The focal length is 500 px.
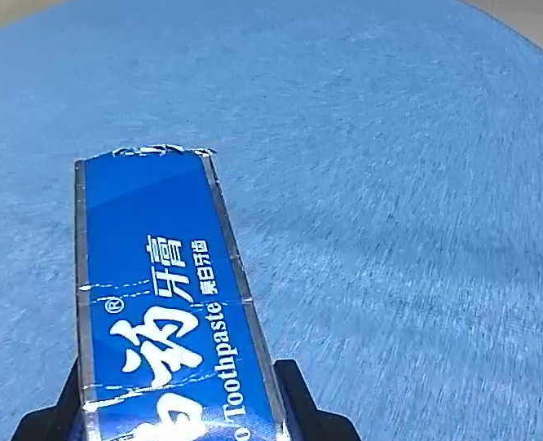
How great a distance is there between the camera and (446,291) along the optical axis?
0.189 metres

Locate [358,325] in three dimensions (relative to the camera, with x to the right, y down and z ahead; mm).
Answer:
(34, 39, 185)

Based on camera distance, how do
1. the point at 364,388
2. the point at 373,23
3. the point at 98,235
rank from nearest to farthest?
the point at 98,235
the point at 364,388
the point at 373,23

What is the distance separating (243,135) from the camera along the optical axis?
28.9 cm

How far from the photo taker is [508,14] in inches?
68.22

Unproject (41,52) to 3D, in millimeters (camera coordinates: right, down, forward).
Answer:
(-244, -188, 485)

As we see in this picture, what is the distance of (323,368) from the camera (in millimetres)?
175

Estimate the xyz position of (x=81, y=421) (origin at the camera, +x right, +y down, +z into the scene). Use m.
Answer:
(-0.035, 0.039, 0.085)

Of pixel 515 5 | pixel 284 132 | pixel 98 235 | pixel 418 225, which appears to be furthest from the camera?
pixel 515 5

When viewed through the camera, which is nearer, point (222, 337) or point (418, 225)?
point (222, 337)

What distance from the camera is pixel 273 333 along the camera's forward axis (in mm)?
189

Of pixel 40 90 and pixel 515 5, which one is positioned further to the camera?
pixel 515 5

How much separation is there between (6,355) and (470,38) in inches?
14.31

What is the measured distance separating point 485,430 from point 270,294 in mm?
101

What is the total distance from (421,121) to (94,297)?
22.0cm

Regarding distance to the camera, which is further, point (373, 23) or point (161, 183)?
point (373, 23)

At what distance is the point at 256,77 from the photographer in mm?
340

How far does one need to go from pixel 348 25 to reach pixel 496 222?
0.764ft

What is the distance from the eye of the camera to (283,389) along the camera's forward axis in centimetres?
10.2

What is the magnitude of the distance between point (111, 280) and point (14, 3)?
2.726ft

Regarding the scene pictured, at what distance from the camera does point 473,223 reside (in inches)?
8.33

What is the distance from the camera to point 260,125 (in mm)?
293

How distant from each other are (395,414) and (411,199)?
105mm
